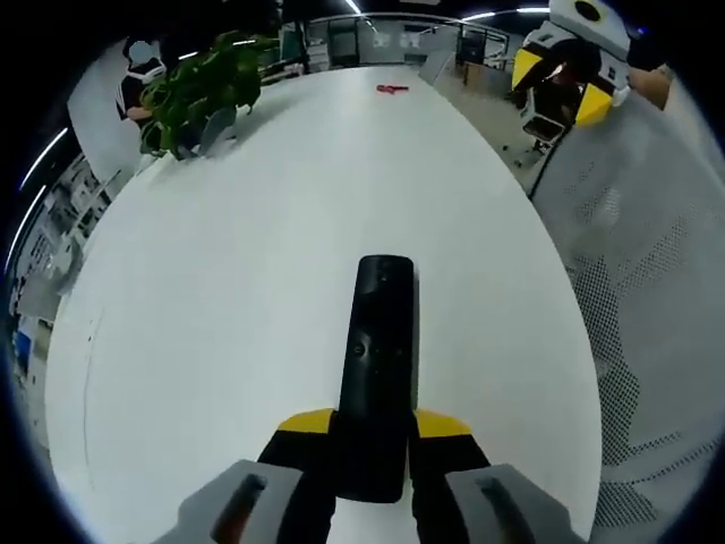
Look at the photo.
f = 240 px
**Question:** Is the spot at pixel (559, 354) or the spot at pixel (355, 124) the nearer one?
**Answer:** The spot at pixel (559, 354).

**Question:** Relative to the camera, is the spot at pixel (317, 402) farther off than the spot at pixel (213, 333)? (Y/N)
**Answer:** N

**Question:** The spot at pixel (441, 303) — depth, in cm? No need to be exact.
**Answer:** Close to 16 cm.

**Question:** How far apart are the spot at pixel (317, 402) and the spot at pixel (355, 124) in real space, point to point, in cm? No need to be exact.
**Answer:** Close to 41 cm.

**Question:** Does the spot at pixel (446, 313) lie beyond 12 cm of the camera? (Y/N)
**Answer:** Y

**Question:** How far off is the spot at pixel (535, 314) from whoever took this picture, in cm? No need to be exact.
**Answer:** 15 cm.

